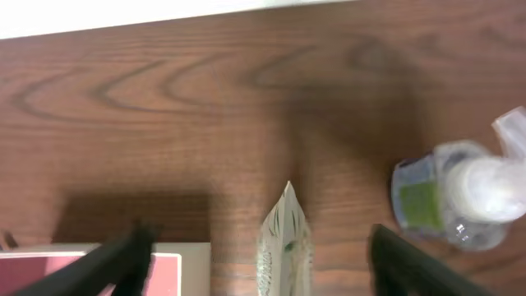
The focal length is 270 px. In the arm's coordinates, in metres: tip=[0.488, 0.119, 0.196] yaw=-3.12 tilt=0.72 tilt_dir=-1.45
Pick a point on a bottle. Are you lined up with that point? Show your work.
Bottle: at (459, 187)
Where the gripper would land if it went straight down: (278, 232)
Offset right in the image ~ 0.124 m
Offset up in the image ~ 0.031 m
Image right, in the arm's axes = (cos(yaw), sin(yaw)) = (cos(-3.12), sin(-3.12)) = (-1.000, -0.022)
Image up, in the arm's axes = (-sin(yaw), cos(yaw)) = (0.022, -1.000)
Move = offset right * image right + offset up * image up = 0.124 * (-1.000, -0.022) + 0.031 * (0.022, -1.000) = (-0.123, -0.034) m
New position = tip + move = (0.488, 0.119) + (-0.123, -0.034) = (0.365, 0.085) m
Distance to move = sqrt((-0.123)**2 + (-0.034)**2) = 0.128 m
Lined up (within 0.02 m)? 0.128 >= 0.02, so no
